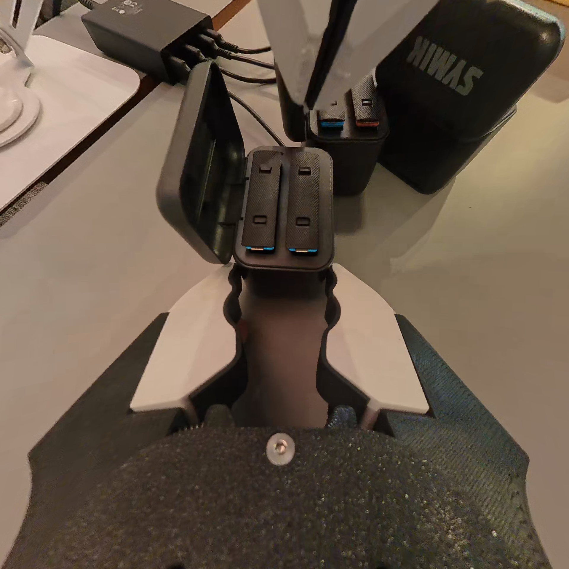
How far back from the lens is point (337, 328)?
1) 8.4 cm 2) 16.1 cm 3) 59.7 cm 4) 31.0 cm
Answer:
1
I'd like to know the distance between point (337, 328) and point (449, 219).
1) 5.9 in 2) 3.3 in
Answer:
1
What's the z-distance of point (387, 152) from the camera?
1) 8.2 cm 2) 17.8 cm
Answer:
2
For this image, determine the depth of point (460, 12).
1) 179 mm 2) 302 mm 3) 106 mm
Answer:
3
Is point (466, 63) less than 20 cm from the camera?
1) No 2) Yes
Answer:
2
